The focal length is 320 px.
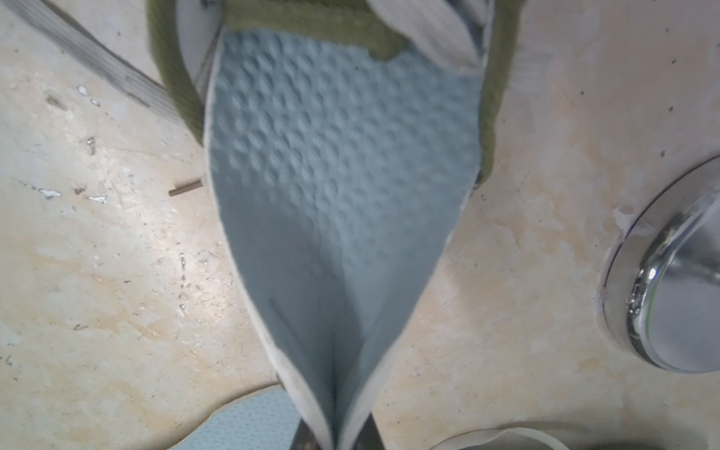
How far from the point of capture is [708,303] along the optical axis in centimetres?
21.9

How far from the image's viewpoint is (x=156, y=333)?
0.191m

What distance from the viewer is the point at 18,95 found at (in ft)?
0.445

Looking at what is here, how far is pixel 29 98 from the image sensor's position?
13.7 centimetres

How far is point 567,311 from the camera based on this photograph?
0.766 feet

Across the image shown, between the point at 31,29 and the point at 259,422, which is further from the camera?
the point at 259,422

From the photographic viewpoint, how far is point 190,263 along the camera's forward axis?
0.583 feet

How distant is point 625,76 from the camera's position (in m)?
0.179

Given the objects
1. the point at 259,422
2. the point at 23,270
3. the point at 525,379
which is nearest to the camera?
the point at 23,270

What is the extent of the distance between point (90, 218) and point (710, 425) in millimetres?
511

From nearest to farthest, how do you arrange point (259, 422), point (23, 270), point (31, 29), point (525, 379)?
point (31, 29) → point (23, 270) → point (259, 422) → point (525, 379)

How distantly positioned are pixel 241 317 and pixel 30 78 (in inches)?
5.98

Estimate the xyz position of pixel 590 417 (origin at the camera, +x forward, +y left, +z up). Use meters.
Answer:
(0.280, -0.193, -0.151)

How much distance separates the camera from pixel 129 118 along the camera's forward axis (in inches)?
5.77

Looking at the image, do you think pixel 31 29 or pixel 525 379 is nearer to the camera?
pixel 31 29

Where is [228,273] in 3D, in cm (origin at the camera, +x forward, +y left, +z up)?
(18.4, 7.9, -2.7)

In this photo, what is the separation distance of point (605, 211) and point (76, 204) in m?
0.305

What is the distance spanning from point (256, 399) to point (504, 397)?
0.623 feet

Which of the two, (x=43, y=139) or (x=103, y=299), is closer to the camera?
(x=43, y=139)

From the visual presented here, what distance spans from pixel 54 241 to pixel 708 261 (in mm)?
379

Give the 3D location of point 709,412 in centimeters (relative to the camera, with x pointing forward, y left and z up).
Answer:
(29.9, -30.5, -15.2)

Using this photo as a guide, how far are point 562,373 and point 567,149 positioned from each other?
16.6 centimetres

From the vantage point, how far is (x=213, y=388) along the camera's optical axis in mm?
213
